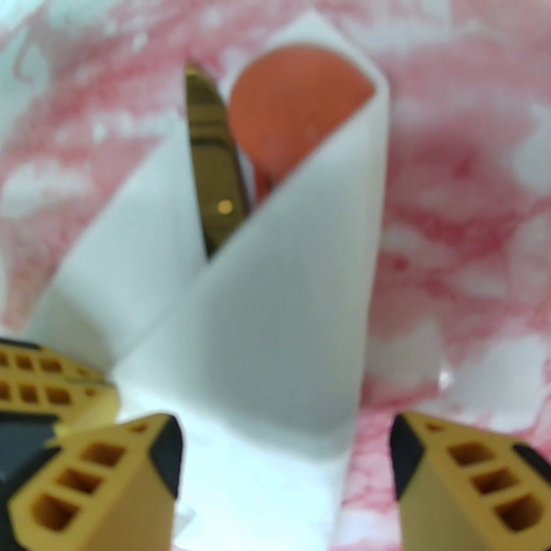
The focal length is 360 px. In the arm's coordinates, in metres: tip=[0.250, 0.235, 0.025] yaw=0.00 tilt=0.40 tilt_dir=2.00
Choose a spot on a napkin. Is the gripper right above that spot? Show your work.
Napkin: at (287, 302)
Spot straight below the gripper: (304, 404)
Error right in the picture ≈ -0.005 m
Error up in the picture ≈ 0.035 m
Picture right, in the arm's axes = (cos(yaw), sin(yaw)) = (cos(0.00), sin(0.00)) = (1.000, 0.000)
Picture up, in the arm's axes = (-sin(yaw), cos(yaw)) = (0.000, 1.000)
Move = error right · picture right + error up · picture up = -0.005 · (1.000, 0.000) + 0.035 · (0.000, 1.000) = (-0.005, 0.035) m
Target = tip + move = (0.250, 0.235) + (-0.005, 0.035) = (0.245, 0.270) m
Distance to move = √((-0.005)² + 0.035²) = 0.035 m
Lined up (within 0.02 m)? 0.035 ≥ 0.02, so no
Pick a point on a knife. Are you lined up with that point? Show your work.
Knife: at (213, 161)
Spot straight below the gripper: (304, 404)
Error right in the picture ≈ -0.028 m
Error up in the picture ≈ 0.077 m
Picture right, in the arm's axes = (cos(yaw), sin(yaw)) = (cos(0.00), sin(0.00)) = (1.000, 0.000)
Picture up, in the arm's axes = (-sin(yaw), cos(yaw)) = (0.000, 1.000)
Move = error right · picture right + error up · picture up = -0.028 · (1.000, 0.000) + 0.077 · (0.000, 1.000) = (-0.028, 0.077) m
Target = tip + move = (0.250, 0.235) + (-0.028, 0.077) = (0.222, 0.312) m
Distance to move = √((-0.028)² + 0.077²) = 0.082 m
Lined up (within 0.02 m)? 0.082 ≥ 0.02, so no
